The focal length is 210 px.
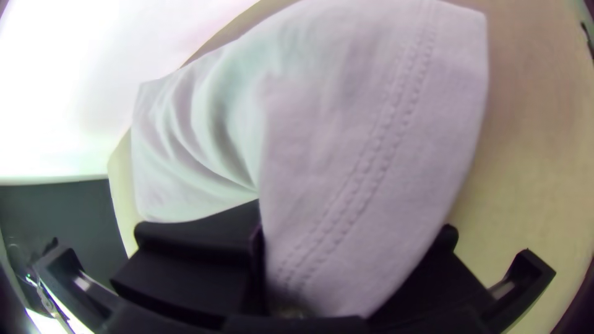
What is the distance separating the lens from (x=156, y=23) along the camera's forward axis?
16.1 centimetres

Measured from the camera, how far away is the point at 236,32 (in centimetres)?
15.8

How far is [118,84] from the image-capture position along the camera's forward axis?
23.1cm

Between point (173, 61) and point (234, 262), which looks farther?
point (173, 61)

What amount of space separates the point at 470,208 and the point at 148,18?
0.962 ft

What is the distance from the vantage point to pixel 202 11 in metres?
0.168

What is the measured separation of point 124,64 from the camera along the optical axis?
7.76 inches

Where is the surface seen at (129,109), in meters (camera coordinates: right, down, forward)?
(-0.320, -0.062, 0.314)

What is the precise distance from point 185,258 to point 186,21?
0.223 meters

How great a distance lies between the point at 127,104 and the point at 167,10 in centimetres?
24.3

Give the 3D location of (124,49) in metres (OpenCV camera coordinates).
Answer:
(-0.204, -0.110, 0.173)

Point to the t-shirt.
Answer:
(364, 123)

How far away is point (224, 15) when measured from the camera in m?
0.169

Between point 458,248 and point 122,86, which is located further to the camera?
point 122,86

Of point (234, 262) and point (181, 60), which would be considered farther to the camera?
point (181, 60)

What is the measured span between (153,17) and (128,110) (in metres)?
0.256

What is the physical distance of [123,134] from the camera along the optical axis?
1.277ft

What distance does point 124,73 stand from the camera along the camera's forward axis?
214mm
